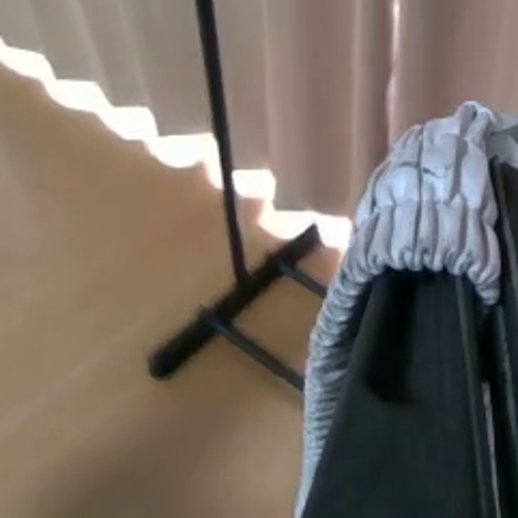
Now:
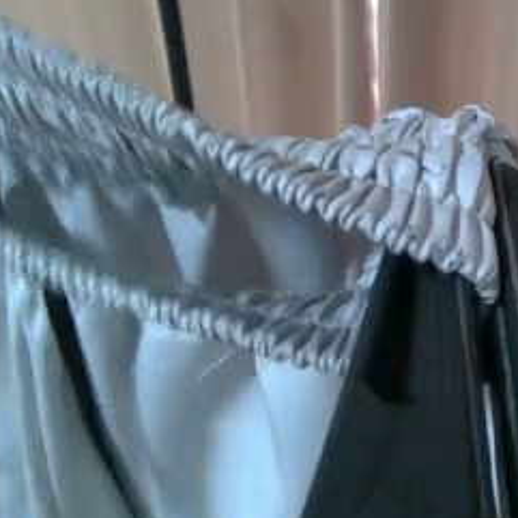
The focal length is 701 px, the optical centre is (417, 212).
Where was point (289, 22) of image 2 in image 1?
out of view
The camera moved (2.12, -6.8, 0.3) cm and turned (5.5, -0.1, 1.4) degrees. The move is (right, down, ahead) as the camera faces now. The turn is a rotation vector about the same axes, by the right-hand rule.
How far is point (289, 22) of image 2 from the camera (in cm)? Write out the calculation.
Match in image 1: out of view, so can't triangulate
Estimated depth ≈ 78.2 cm
